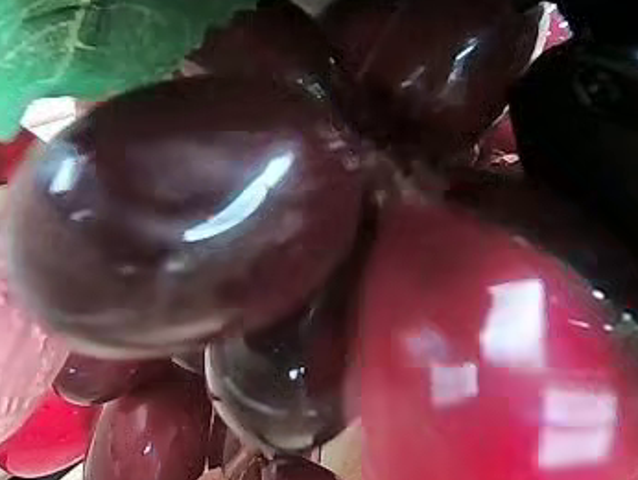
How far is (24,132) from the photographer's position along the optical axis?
7.1cm

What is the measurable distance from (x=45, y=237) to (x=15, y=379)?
0.88 inches

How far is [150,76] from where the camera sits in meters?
0.065

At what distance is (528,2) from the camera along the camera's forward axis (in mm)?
64

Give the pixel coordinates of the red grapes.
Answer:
(209, 216)

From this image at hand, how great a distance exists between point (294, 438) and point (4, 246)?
3.9 centimetres

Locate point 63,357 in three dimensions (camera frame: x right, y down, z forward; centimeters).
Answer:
(-3.3, 1.5, 7.3)

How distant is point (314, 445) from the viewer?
0.068 metres

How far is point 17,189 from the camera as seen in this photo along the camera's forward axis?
0.191 feet

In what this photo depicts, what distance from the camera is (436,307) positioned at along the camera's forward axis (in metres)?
0.057

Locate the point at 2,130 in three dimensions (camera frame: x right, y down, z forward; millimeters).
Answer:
(-40, -14, 66)

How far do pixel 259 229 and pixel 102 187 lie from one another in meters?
0.016

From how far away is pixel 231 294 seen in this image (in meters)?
0.056

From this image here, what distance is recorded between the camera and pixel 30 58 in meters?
0.065
